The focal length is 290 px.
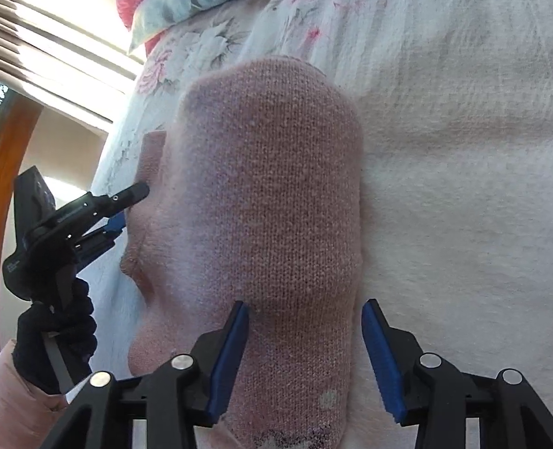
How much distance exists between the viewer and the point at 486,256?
0.383 ft

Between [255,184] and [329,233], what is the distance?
4.1 cm

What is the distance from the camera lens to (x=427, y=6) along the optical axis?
154mm

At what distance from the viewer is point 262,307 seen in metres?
0.129

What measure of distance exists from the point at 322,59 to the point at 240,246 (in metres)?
0.186

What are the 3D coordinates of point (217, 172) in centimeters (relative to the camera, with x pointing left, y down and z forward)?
(2.9, -2.5, 13.7)

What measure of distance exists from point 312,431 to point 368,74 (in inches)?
9.17

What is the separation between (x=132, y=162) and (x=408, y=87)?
14.03 inches

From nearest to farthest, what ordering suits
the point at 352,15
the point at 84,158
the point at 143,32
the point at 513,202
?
the point at 513,202
the point at 352,15
the point at 143,32
the point at 84,158

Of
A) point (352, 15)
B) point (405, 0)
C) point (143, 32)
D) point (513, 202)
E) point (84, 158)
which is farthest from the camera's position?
point (84, 158)

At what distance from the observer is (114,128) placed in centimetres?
48.5

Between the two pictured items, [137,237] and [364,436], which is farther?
[137,237]

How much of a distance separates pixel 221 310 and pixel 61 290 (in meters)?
0.196

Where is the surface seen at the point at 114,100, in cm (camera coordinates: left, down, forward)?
(62.4, -46.8, 89.7)

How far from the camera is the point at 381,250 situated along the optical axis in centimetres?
15.7

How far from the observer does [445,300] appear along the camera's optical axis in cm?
12.5

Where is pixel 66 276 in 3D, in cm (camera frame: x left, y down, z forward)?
(20.8, 4.8, 22.4)

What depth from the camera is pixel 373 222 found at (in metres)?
0.164

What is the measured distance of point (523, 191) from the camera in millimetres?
109

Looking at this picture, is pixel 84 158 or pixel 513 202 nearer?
pixel 513 202

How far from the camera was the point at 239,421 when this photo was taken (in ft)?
0.438

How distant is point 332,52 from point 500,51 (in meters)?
0.139

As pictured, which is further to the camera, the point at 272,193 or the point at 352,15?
the point at 352,15
